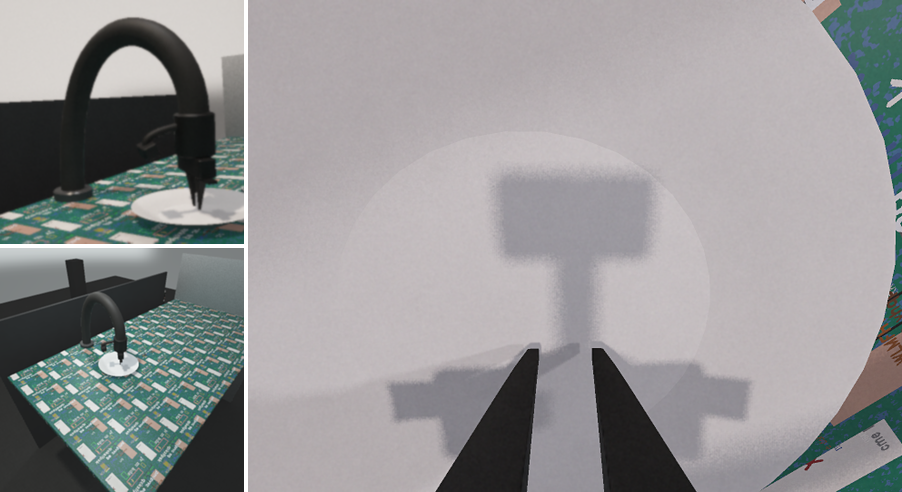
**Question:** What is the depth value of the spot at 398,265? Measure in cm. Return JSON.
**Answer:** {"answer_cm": 11.4}

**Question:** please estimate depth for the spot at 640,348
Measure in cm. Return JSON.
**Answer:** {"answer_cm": 13.3}

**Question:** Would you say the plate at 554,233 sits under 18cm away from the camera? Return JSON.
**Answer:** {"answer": true}

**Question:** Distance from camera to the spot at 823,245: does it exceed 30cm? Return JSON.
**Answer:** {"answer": false}

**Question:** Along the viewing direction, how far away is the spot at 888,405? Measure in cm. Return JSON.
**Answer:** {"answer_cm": 16.0}

